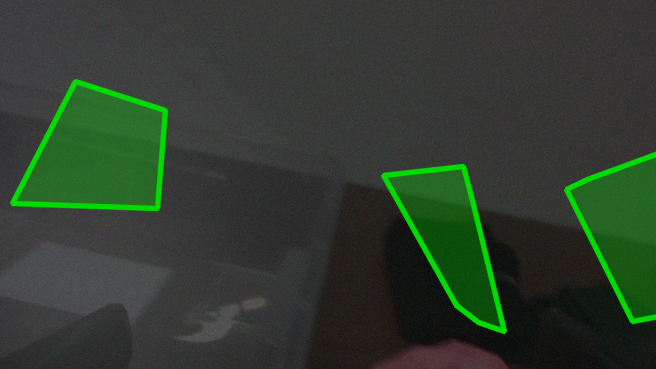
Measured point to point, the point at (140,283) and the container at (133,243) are 2.3 in apart.
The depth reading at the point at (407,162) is 24.0 in.
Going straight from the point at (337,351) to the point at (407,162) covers 13.5 in.
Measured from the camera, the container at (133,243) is 15.7 in away.
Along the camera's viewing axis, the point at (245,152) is 13.9 in out.
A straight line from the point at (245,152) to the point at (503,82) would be 15.1 in long.
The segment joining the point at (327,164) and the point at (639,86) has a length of 18.9 in.
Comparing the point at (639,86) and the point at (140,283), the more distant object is the point at (639,86).
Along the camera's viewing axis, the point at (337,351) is 13.1 in out.
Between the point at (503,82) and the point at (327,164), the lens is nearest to the point at (327,164).
